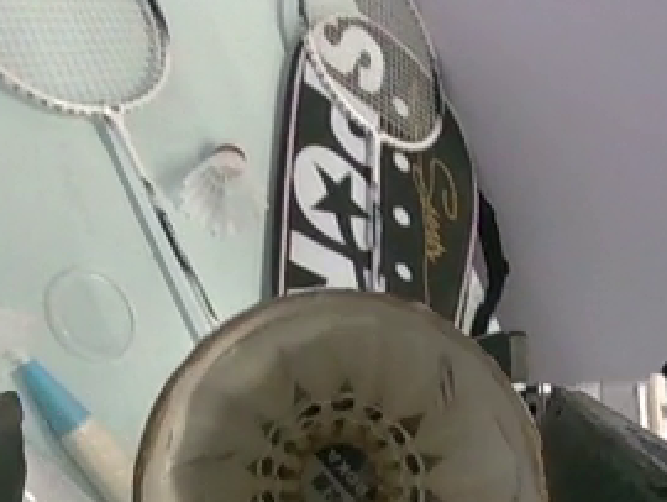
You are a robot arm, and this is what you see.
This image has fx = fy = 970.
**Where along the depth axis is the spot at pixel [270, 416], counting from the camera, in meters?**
0.158

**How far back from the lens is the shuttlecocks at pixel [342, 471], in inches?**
6.3

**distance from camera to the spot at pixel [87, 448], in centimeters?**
55.7

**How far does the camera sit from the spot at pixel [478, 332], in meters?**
0.903

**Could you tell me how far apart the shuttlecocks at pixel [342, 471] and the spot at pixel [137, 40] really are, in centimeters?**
65.5

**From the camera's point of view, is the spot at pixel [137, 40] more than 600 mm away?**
yep

